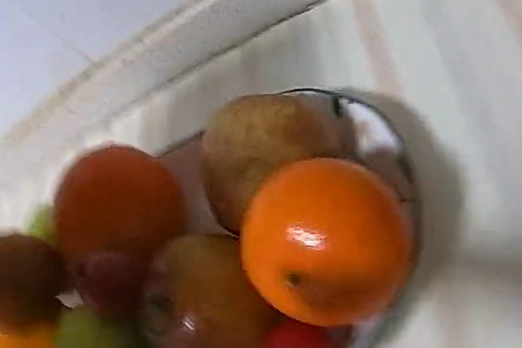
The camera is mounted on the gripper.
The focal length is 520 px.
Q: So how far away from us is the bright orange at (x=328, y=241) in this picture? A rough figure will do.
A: I'd estimate 16 centimeters.
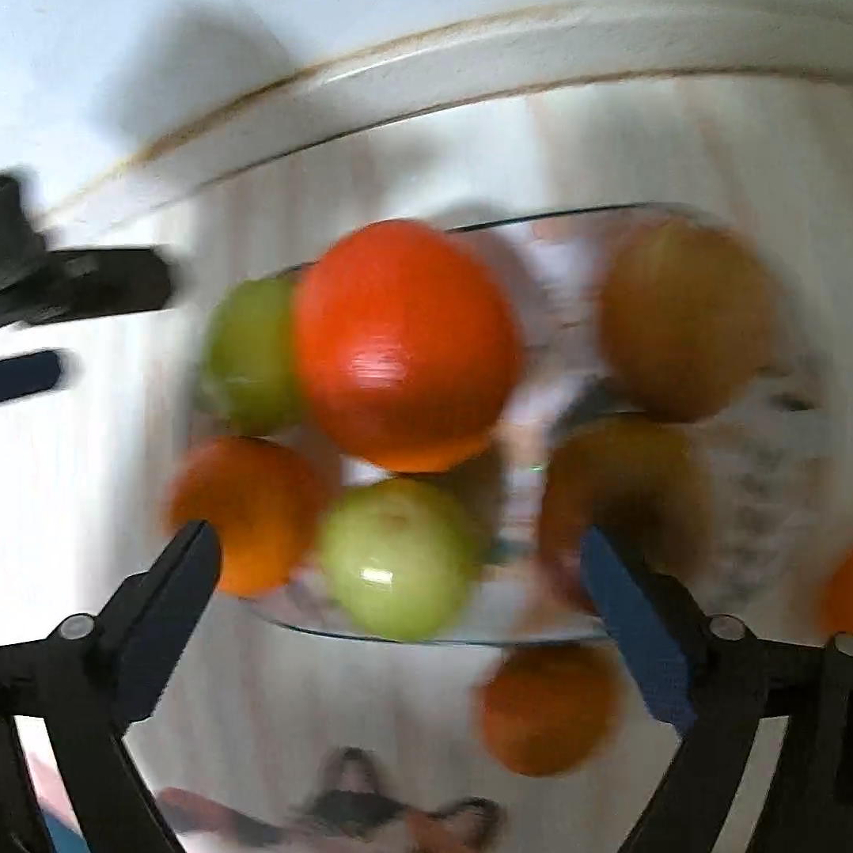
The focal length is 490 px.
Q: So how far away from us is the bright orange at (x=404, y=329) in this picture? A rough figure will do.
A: I'd estimate 14 centimeters.
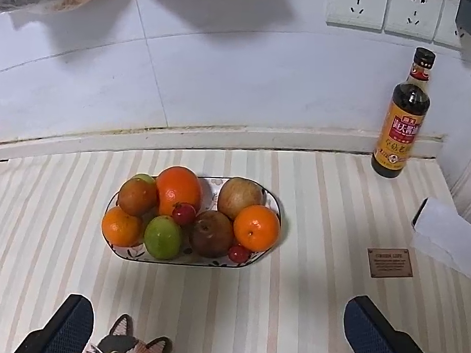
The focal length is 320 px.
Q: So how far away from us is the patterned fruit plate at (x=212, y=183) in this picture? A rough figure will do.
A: I'd estimate 52 centimeters.
